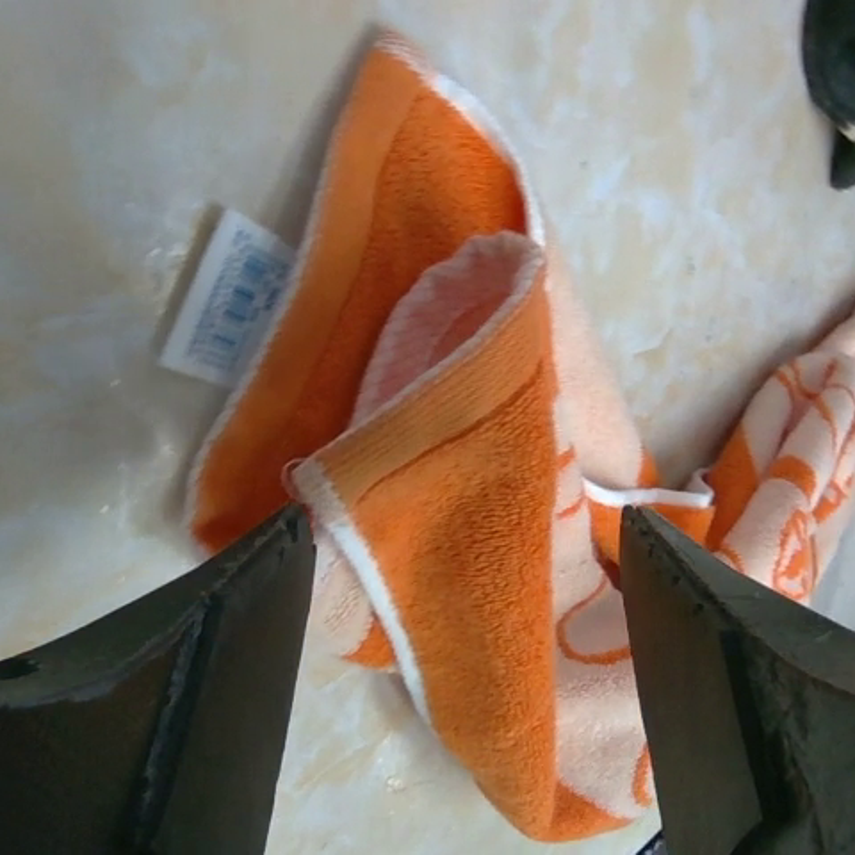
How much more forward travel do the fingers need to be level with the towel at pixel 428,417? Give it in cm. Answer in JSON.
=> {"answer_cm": 1.7}
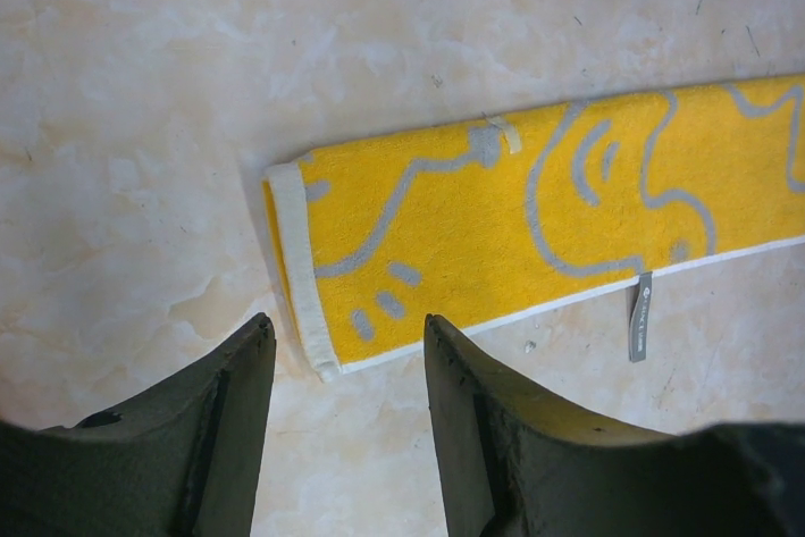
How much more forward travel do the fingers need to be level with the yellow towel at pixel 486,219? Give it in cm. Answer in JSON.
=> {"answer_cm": 12.3}
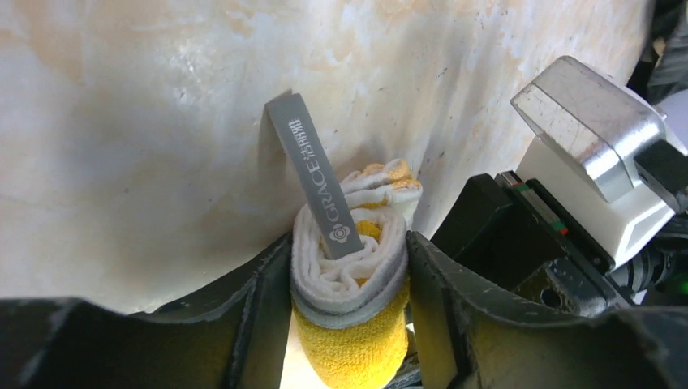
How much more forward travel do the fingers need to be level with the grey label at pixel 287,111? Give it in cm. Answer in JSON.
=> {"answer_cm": 1.7}
